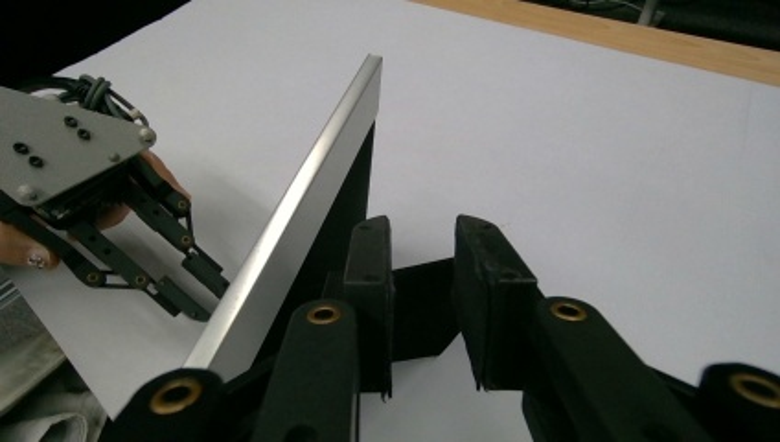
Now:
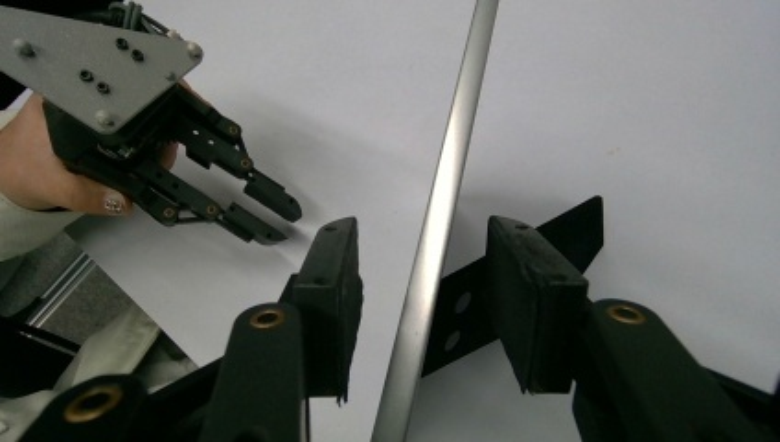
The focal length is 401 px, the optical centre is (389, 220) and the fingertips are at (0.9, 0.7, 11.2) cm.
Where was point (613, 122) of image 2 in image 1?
[508, 200]
